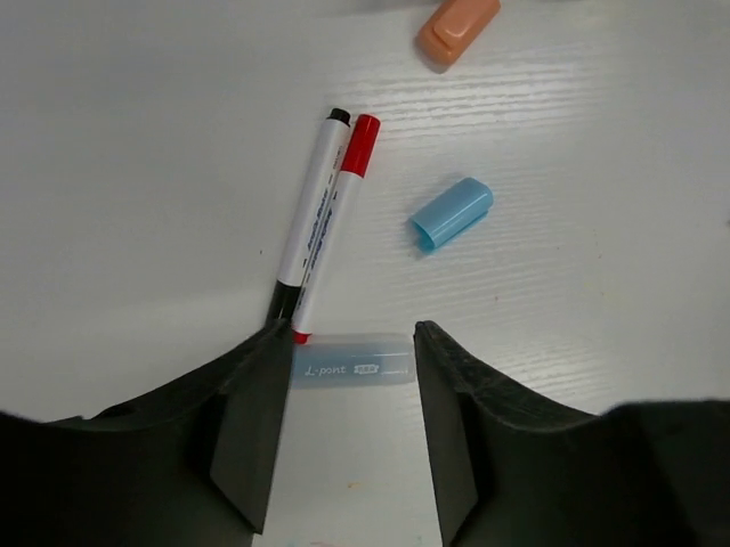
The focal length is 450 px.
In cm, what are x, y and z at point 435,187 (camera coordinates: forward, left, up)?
(23.8, -3.6, 4.9)

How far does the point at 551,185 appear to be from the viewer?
24.5cm

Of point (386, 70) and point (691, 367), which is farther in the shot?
point (691, 367)

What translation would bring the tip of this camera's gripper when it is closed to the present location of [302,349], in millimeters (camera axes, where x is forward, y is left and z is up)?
(82, 28, -20)

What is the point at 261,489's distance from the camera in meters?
0.112

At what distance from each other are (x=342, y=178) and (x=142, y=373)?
14.5 centimetres

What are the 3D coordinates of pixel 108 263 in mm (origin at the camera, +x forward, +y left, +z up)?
(224, 131, 8)

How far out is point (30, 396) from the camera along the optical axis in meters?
0.227

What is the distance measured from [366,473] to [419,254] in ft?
0.416

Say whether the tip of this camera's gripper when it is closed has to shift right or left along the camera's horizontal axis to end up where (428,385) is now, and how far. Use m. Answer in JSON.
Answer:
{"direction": "right", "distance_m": 0.021}

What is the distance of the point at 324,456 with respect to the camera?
9.75 inches

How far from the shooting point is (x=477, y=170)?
240 millimetres

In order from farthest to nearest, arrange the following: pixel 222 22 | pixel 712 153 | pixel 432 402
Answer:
1. pixel 712 153
2. pixel 222 22
3. pixel 432 402

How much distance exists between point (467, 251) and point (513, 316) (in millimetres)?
46

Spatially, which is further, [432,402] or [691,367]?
[691,367]

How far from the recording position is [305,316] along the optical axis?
0.228 metres

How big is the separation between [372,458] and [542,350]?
115mm

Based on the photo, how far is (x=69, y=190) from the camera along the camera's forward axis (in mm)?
218

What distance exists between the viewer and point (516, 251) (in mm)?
247

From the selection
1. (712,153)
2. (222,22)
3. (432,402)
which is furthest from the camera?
(712,153)

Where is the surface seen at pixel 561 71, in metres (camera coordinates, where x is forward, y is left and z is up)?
(0.239, -0.104, 0.113)

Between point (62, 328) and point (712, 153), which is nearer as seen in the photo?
point (62, 328)

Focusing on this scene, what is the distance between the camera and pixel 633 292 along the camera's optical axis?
0.257 meters

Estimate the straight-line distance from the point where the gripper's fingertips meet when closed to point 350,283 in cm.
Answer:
9.0

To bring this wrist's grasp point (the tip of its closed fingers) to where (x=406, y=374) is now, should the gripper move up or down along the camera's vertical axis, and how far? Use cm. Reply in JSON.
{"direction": "down", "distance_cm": 3.6}

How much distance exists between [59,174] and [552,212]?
256 millimetres

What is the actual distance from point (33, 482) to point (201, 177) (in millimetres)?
203
